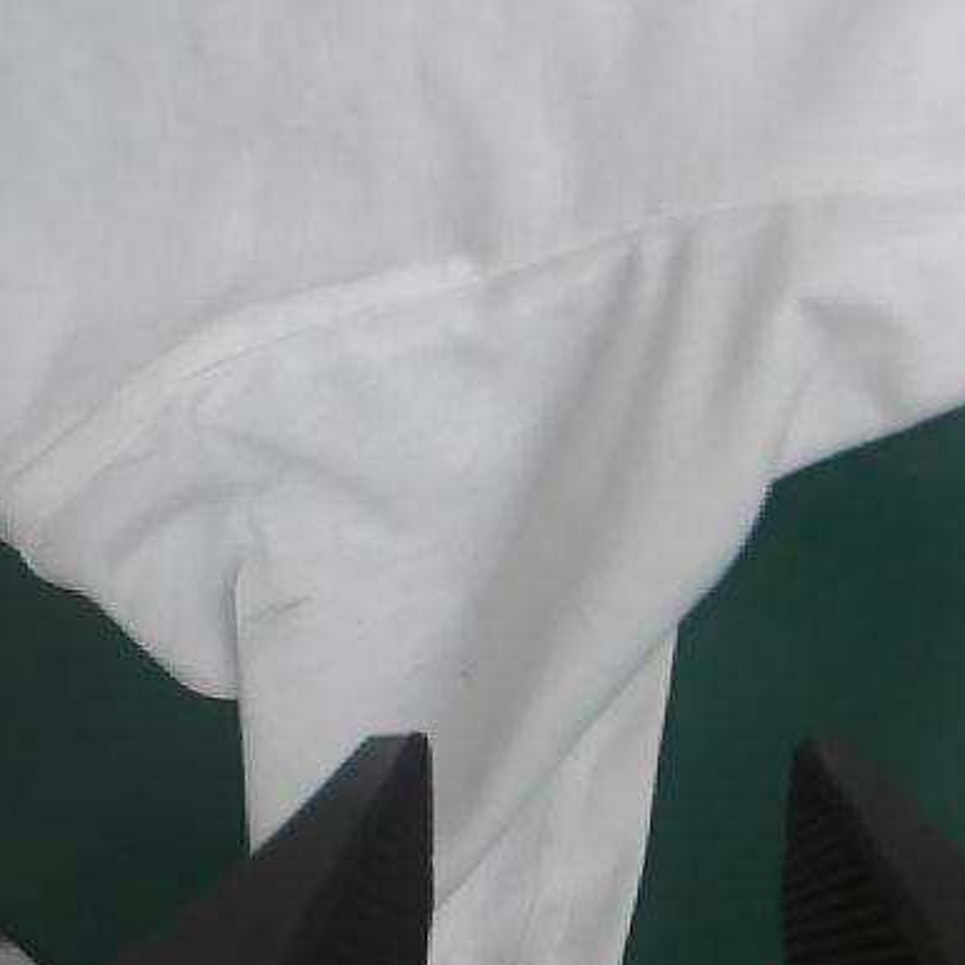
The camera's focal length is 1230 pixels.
Question: Are you pointing at the white T-shirt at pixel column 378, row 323 closely enough that the miss is under 3 cm?
Answer: No

Question: Determine the axial distance between the fingertips and the white T-shirt. (in centimetres) Use a full sentence.
Answer: The forward offset of the white T-shirt from the gripper's fingertips along the tool axis is 12.4 cm.

